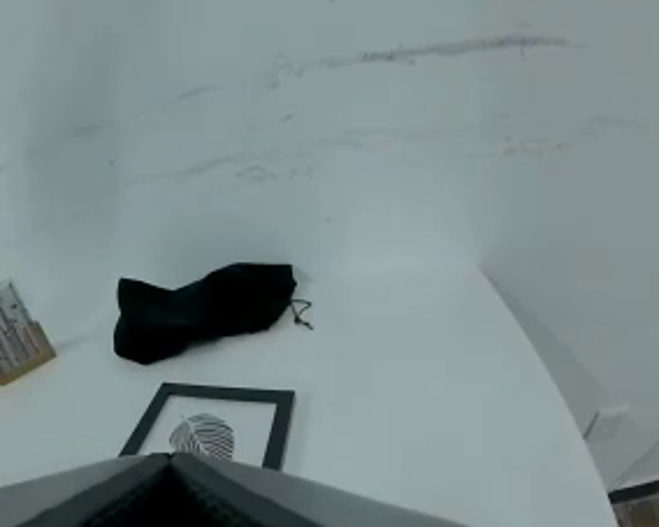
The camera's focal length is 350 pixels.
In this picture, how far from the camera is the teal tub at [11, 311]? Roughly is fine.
The camera can't see the teal tub from here.
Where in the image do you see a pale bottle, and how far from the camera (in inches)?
No pale bottle in view, so I can't say.
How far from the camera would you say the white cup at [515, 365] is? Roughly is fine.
I don't see the white cup anywhere in the frame.
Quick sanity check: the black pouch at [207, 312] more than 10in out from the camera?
yep
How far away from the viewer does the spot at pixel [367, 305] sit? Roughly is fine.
~21in
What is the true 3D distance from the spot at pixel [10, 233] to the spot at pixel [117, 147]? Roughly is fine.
~14in
